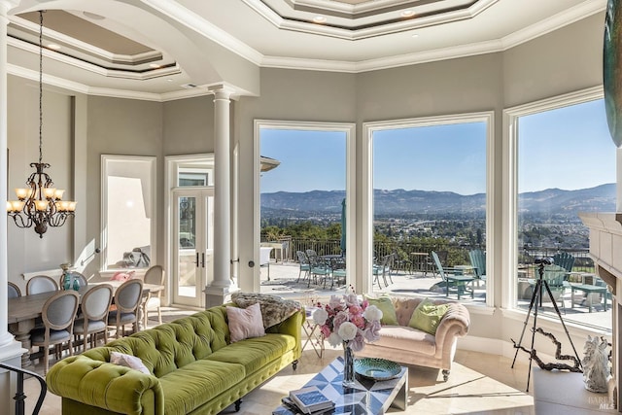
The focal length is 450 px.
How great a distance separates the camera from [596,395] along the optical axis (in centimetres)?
302

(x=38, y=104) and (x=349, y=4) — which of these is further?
(x=38, y=104)

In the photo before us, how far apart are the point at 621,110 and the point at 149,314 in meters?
6.61

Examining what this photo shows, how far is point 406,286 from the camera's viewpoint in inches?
226

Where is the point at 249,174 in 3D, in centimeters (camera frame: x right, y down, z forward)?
(-79, -42, 571)

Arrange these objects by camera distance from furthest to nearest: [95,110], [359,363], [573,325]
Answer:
[95,110] > [573,325] > [359,363]

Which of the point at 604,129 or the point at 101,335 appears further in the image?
the point at 101,335

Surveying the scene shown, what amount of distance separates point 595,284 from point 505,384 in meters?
1.31

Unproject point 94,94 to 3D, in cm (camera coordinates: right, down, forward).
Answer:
(-342, -178, 708)

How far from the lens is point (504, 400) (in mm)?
3908

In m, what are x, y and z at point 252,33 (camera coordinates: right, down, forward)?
(-0.65, -1.92, 4.95)

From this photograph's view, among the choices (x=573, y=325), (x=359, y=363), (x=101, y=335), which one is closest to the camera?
(x=359, y=363)

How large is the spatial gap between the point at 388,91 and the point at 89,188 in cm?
481

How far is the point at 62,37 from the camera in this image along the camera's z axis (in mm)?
5359

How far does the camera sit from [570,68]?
173 inches

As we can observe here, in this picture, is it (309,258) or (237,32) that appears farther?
(309,258)

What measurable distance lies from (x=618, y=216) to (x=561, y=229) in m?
2.91

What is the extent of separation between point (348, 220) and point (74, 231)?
4191 millimetres

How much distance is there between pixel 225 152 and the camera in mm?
5277

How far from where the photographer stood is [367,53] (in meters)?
5.57

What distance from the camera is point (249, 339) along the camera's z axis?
432cm

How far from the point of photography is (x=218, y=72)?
194 inches

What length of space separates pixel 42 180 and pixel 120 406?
191 inches
